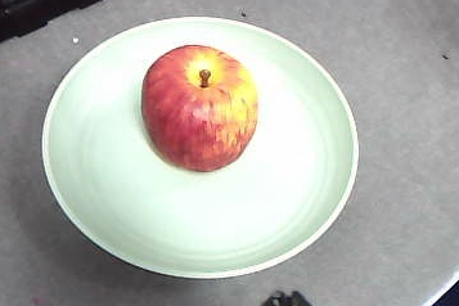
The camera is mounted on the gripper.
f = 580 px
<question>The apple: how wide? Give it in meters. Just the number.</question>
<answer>0.071</answer>
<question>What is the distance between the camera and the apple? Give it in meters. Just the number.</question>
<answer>0.342</answer>
